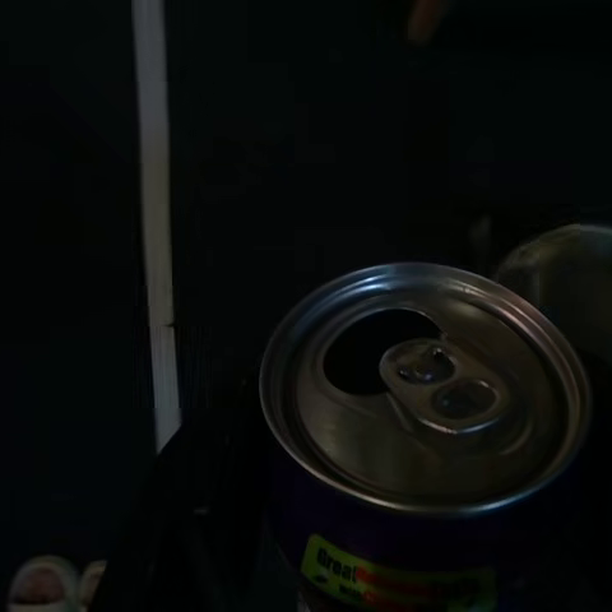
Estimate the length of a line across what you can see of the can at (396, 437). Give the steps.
Real size ≈ 4.3 cm
Edge pixels: (274, 437), (584, 437)
Apparent size = 584 − 274 = 310 px
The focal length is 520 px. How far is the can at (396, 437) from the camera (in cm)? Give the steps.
Depth = focal length × real size ÷ apparent size = 520 × 4.3 ÷ 310 = 7.2 cm
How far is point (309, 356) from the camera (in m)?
0.084
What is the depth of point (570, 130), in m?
0.475
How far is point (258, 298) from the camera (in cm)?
51.6
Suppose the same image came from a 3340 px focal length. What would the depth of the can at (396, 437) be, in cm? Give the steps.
Depth = focal length × real size ÷ apparent size = 3340 × 4.3 ÷ 310 = 46.3 cm
